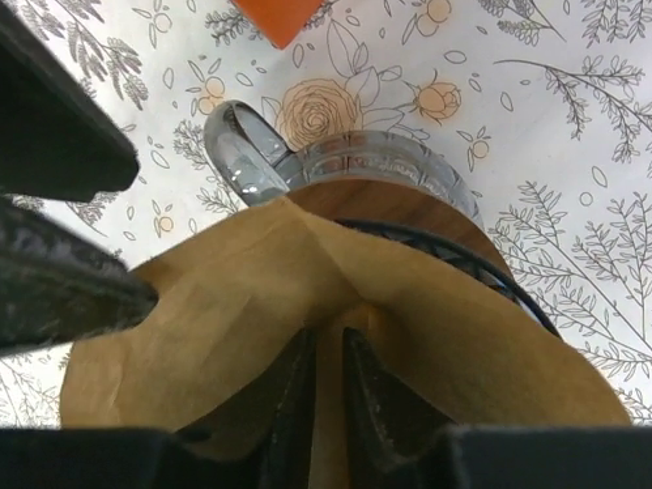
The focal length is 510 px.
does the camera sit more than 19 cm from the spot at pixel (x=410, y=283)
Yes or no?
No.

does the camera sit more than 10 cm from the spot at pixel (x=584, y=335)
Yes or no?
Yes.

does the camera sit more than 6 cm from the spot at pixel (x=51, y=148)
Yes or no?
Yes.

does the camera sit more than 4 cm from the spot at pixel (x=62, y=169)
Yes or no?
Yes.

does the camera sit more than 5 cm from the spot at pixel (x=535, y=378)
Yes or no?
Yes.

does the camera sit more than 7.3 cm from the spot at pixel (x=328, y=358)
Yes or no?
Yes.

